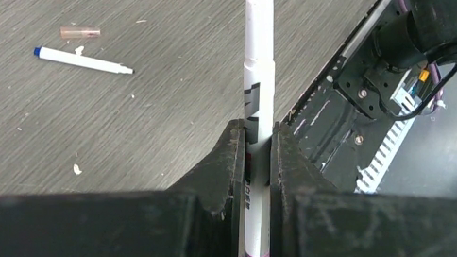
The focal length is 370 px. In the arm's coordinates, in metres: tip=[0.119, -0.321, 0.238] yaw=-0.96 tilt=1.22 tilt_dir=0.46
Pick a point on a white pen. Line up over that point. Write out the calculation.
White pen: pixel (43, 53)
Going straight down, the gripper lands at: (164, 172)
Gap right in the image ≈ -0.115 m
Gap up in the image ≈ 0.096 m
Image right, in the arm's axes = (cos(yaw), sin(yaw)) = (cos(-0.96), sin(-0.96)) = (0.574, -0.819)
Image up, in the arm's axes = (-sin(yaw), cos(yaw)) = (0.819, 0.574)
Move = gap right * image right + gap up * image up = -0.115 * (0.574, -0.819) + 0.096 * (0.819, 0.574) = (0.013, 0.149) m
Goal = tip + move = (0.119, -0.321) + (0.013, 0.149) = (0.132, -0.172) m
Distance to move = sqrt(0.013^2 + 0.149^2) = 0.150 m
Lined up to begin with (within 0.02 m)? 0.150 >= 0.02, so no
